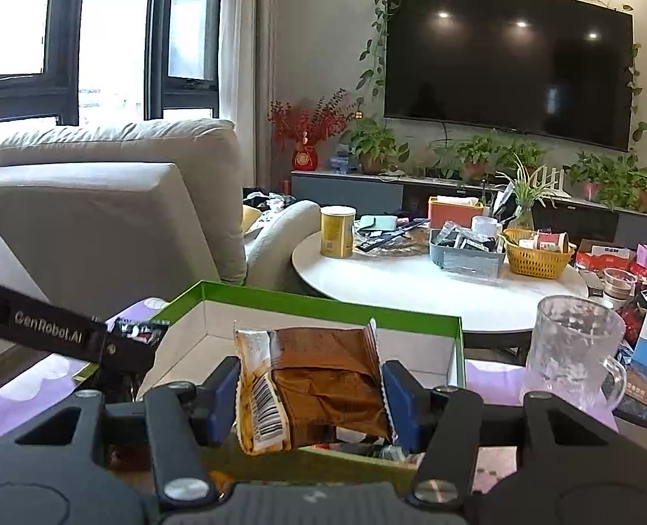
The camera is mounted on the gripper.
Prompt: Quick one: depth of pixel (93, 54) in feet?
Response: 4.6 ft.

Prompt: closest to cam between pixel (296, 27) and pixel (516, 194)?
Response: Pixel (516, 194).

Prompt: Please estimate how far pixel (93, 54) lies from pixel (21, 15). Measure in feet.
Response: 1.4 ft.

